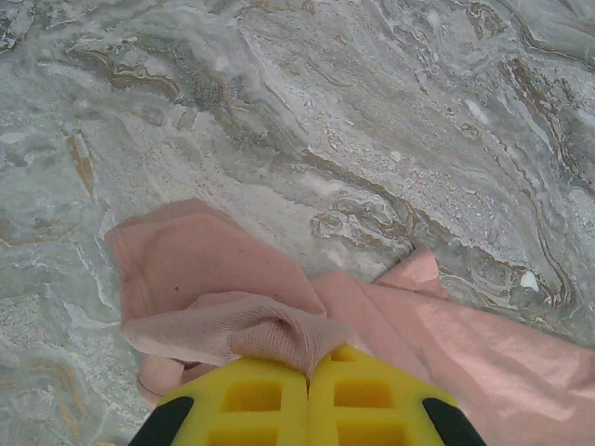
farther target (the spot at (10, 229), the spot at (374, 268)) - The spot at (374, 268).
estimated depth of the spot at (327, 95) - 33.5 centimeters.
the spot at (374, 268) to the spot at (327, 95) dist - 16.3 centimeters.
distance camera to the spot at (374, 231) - 31.9 centimeters.
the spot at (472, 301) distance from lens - 33.1 centimeters.
